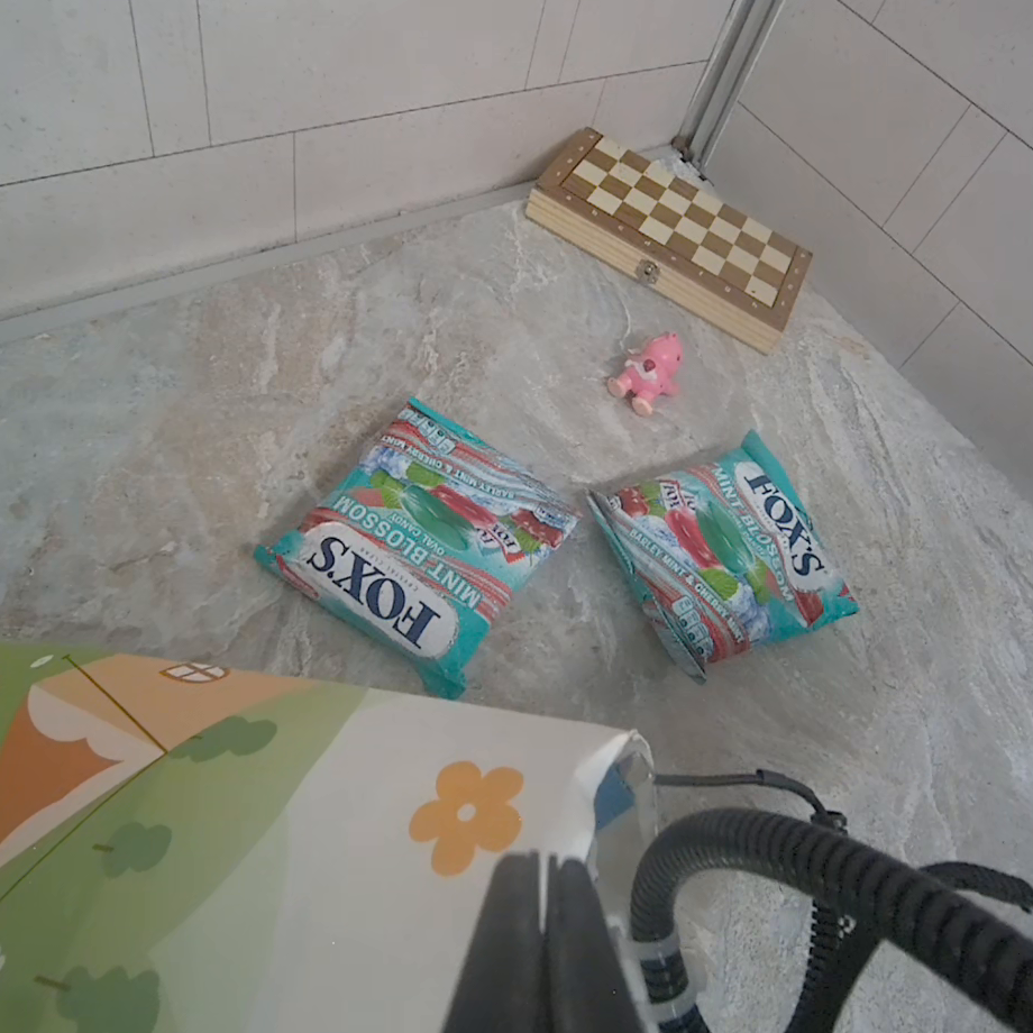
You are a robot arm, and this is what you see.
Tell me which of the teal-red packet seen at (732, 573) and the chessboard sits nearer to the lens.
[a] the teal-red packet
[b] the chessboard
a
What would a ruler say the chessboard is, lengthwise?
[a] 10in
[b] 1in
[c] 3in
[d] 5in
a
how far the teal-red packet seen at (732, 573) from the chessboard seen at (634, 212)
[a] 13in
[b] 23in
a
